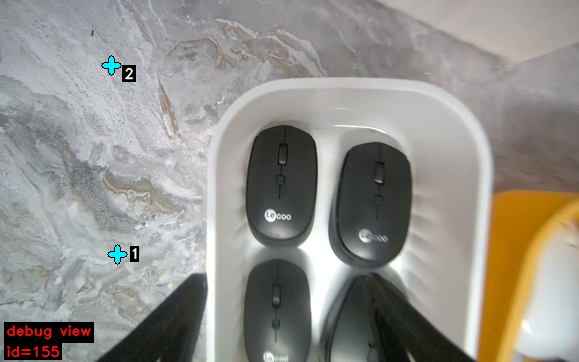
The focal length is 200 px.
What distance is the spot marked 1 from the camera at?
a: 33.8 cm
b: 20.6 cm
b

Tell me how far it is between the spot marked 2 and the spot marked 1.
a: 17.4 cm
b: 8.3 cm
a

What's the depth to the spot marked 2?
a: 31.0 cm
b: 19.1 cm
b

